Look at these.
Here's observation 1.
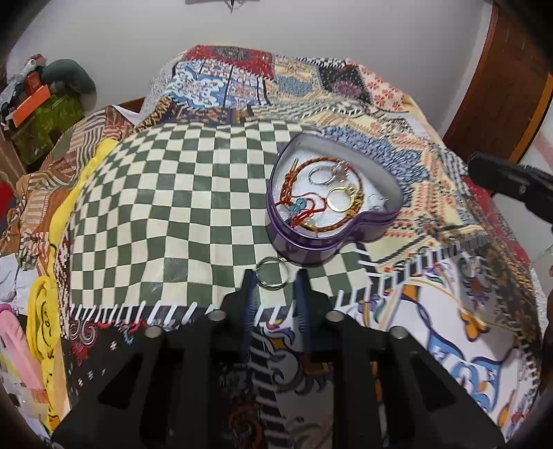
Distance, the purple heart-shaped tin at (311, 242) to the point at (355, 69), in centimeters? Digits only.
69.5
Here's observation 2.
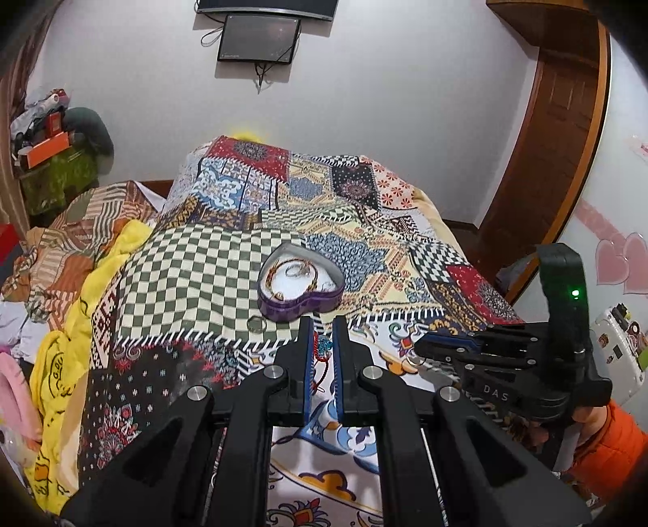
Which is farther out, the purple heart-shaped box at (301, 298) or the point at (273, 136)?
point at (273, 136)
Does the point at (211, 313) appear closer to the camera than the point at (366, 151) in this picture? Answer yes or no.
Yes
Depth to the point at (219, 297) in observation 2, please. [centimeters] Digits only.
26.5
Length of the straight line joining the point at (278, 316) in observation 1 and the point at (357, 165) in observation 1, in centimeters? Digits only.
12.9
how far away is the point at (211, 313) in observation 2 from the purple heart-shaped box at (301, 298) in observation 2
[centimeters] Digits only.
9.7
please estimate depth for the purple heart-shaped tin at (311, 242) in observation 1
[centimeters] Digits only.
11.9
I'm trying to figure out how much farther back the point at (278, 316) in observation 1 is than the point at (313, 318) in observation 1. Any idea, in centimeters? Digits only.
3.8
